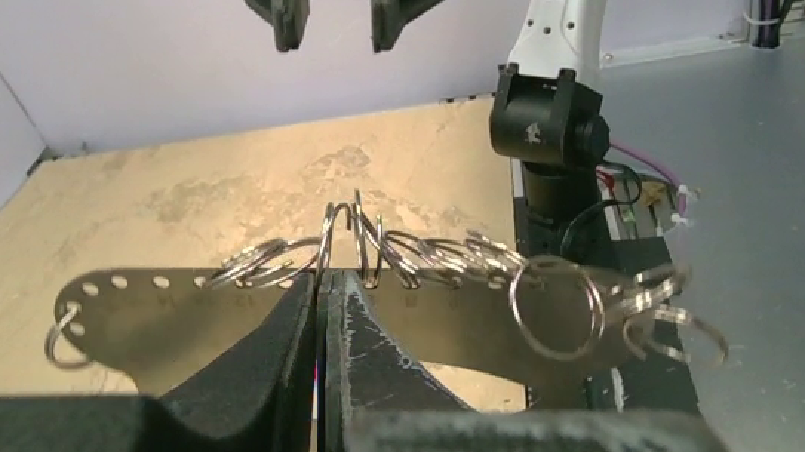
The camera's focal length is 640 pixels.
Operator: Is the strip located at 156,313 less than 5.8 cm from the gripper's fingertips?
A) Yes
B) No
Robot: A)
